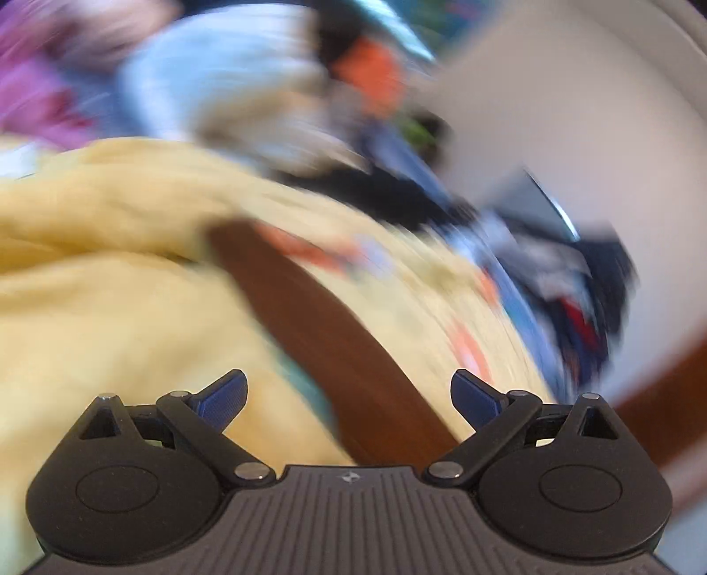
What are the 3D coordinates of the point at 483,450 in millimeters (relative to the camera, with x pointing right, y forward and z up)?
(31, 64, -36)

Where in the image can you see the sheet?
(111, 310)

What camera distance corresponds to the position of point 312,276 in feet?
0.710

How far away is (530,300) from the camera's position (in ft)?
5.447

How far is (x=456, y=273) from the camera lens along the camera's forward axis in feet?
1.355

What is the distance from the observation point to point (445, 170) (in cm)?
249.6

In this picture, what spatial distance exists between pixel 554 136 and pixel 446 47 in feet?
3.394

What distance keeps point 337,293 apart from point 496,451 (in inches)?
6.78

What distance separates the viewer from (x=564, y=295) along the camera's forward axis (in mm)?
1531

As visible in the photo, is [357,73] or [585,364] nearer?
[357,73]

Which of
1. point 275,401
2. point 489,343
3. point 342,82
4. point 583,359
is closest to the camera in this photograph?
point 275,401

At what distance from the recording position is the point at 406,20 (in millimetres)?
1503

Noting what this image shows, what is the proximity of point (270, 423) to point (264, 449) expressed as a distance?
0.043 feet

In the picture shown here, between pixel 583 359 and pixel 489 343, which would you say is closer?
pixel 489 343

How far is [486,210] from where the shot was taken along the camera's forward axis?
2161 millimetres

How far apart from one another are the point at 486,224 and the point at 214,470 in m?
2.199

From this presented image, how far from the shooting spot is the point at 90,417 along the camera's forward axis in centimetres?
6.8

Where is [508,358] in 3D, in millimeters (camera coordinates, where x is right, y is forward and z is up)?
(235, 434, -94)

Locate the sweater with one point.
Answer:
(176,331)
